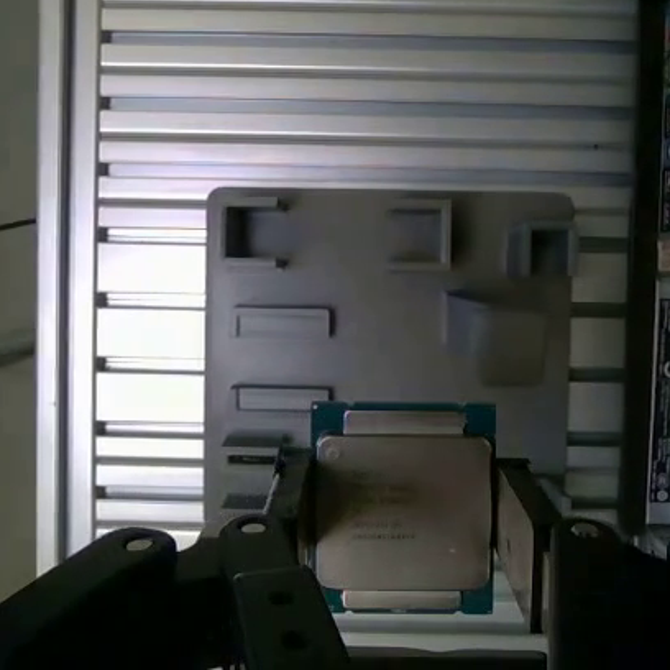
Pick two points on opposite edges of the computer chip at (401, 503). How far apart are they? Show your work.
Actual span ≈ 3.8 cm
Edges: (401, 435), (401, 590)
Apparent span = 590 - 435 = 155 px
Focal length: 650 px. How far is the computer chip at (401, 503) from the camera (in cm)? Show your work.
Distance = focal length × actual span / apparent span = 650 × 3.8 / 155 = 15.9 cm
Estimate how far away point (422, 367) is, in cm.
38.8
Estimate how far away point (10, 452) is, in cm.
123.2
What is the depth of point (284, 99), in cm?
39.0
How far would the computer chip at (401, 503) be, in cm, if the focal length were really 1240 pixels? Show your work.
Distance = focal length × actual span / apparent span = 1240 × 3.8 / 155 = 30.4 cm
